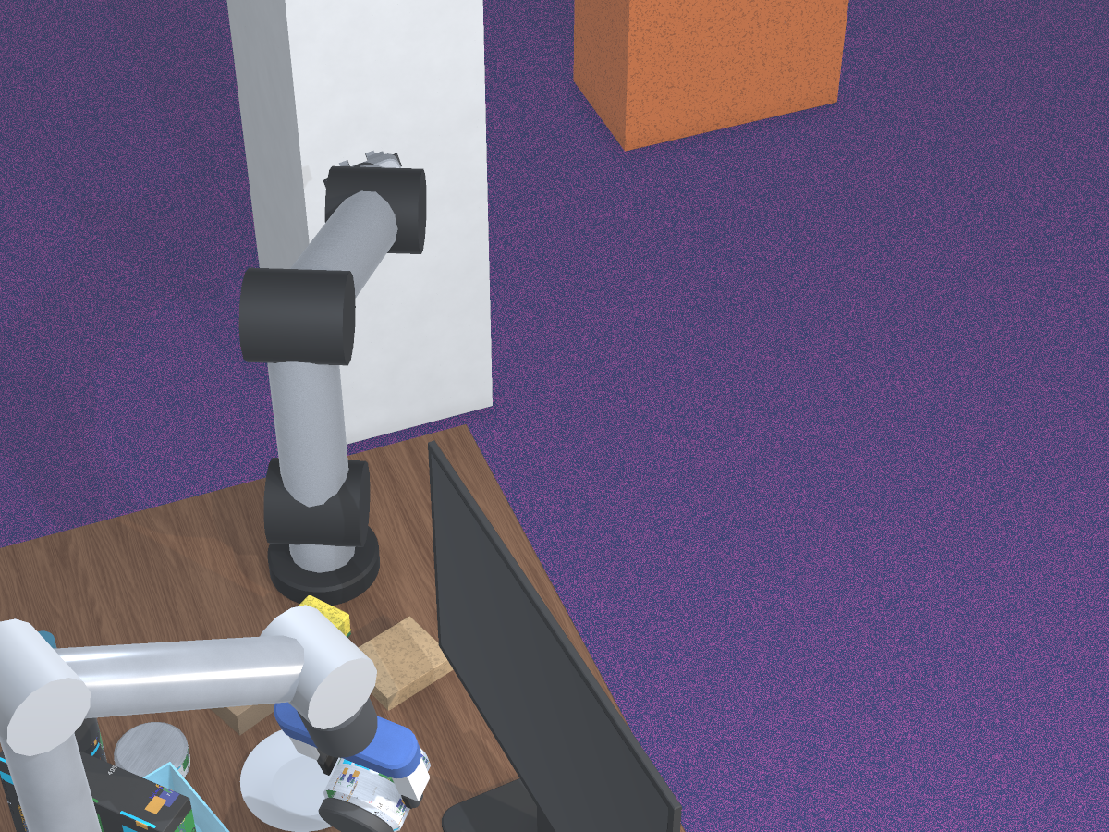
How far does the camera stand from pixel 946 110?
4.546m

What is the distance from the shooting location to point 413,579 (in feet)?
8.474

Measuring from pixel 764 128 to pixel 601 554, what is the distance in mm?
1363

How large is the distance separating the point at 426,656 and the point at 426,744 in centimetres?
11.7

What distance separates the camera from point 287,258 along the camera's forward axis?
3.629m

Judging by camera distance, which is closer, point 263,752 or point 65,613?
point 263,752

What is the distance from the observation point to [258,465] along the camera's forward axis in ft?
12.115

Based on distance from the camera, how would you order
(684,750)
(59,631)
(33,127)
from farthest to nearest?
(33,127), (684,750), (59,631)

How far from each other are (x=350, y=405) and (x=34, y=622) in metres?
1.210

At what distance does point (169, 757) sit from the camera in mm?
2328

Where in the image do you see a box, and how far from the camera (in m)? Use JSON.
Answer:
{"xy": [404, 662], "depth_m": 2.447}

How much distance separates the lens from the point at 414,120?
3315 millimetres

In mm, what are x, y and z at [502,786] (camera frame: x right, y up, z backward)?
(-60, -428, -2331)

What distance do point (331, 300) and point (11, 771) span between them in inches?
31.45

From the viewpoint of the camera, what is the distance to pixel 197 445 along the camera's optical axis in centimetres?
373.2

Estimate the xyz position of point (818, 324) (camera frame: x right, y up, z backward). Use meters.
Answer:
(0.523, 0.182, -3.994)

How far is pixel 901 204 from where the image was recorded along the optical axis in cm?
428.5

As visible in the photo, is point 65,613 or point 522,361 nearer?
point 65,613
